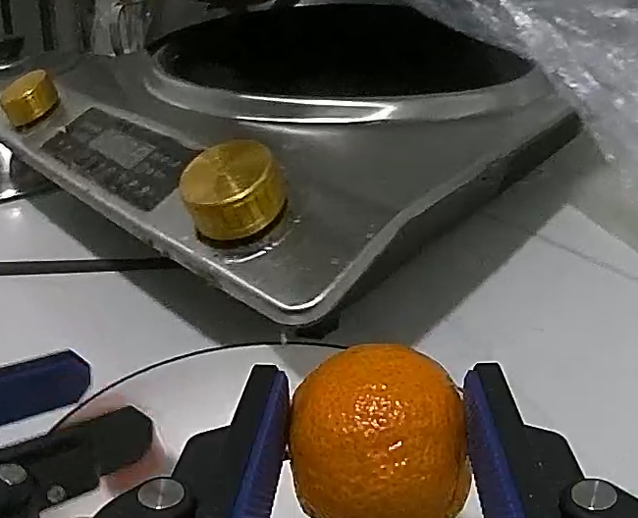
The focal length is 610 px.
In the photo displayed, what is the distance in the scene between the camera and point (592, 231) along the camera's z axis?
1.191 feet

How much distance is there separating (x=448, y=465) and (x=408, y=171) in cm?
16.8

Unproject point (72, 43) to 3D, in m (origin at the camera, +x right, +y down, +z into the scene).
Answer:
(-0.436, -0.364, 0.941)

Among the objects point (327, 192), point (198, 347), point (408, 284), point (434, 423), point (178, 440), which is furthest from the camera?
point (408, 284)

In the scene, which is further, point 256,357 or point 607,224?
point 607,224

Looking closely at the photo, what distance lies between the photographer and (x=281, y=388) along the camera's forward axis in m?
0.117

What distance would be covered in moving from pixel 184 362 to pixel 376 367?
128 millimetres

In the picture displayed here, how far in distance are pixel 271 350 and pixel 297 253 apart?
0.042 meters

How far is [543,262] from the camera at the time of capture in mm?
336

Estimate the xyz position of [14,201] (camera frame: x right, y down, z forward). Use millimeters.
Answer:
(-235, -40, 421)

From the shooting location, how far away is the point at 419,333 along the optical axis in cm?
28.7

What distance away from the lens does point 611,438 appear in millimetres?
221

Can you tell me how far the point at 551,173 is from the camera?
0.437 metres

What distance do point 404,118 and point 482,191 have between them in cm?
7.3

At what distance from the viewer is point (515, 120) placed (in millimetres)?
305

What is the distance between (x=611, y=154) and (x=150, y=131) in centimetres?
26.5

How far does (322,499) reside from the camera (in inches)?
4.34

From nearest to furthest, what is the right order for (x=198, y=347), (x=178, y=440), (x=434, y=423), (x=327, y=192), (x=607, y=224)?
(x=434, y=423) < (x=178, y=440) < (x=327, y=192) < (x=198, y=347) < (x=607, y=224)

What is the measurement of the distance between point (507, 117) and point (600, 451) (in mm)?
182

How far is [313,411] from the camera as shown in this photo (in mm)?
115

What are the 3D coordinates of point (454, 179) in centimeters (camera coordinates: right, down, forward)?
(5.7, -3.4, 24.9)

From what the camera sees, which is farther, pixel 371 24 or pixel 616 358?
pixel 371 24
